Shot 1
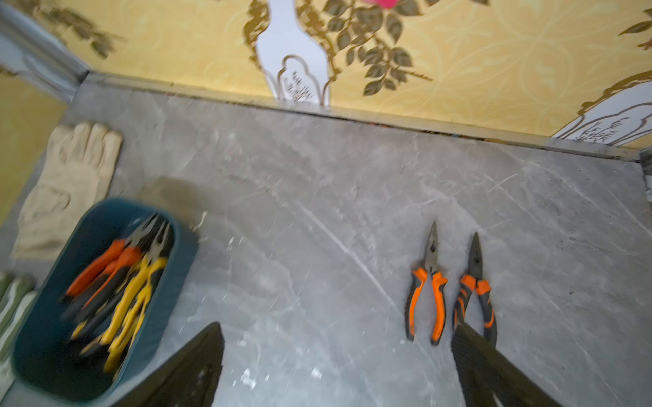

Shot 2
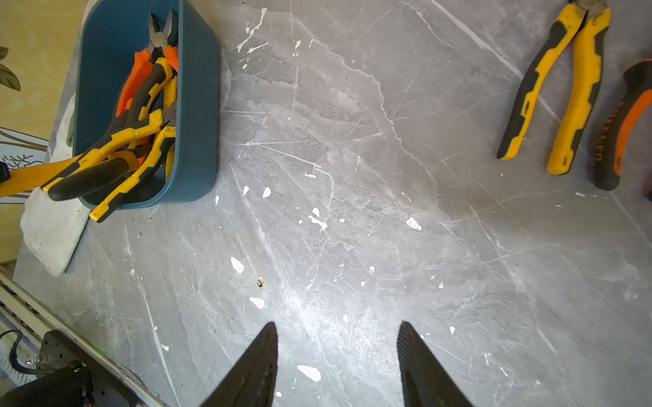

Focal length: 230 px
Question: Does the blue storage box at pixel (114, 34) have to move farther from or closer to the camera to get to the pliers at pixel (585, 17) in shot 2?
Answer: closer

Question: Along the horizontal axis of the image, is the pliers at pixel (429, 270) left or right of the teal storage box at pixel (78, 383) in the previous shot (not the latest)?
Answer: right

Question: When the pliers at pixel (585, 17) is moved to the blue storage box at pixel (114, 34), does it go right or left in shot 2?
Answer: left

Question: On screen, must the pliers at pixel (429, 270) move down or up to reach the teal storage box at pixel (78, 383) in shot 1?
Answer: down

